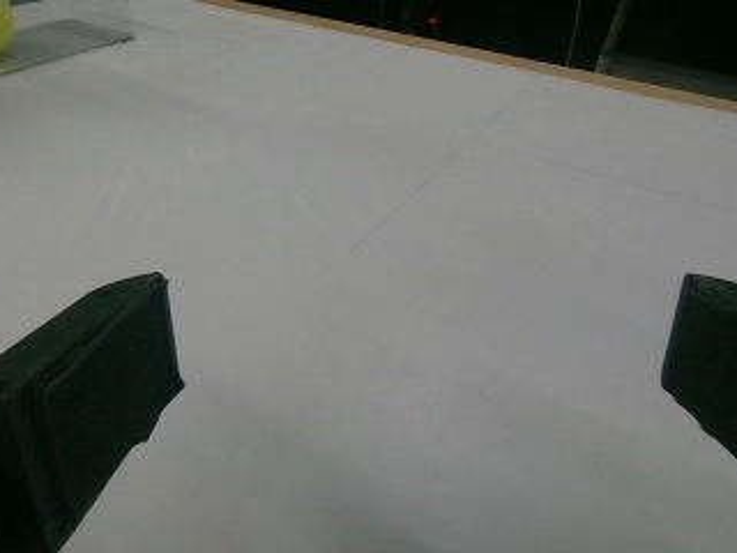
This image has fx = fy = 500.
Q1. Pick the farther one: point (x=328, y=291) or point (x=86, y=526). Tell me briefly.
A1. Between point (x=328, y=291) and point (x=86, y=526), the greater distance from the camera belongs to point (x=328, y=291).

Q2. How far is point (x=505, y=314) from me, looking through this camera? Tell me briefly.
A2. Along the camera's viewing axis, point (x=505, y=314) is 0.192 m out.

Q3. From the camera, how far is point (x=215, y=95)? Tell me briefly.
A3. In camera coordinates, point (x=215, y=95) has a depth of 0.346 m.

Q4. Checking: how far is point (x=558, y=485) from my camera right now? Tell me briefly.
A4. Looking through the camera, point (x=558, y=485) is about 0.140 m away.

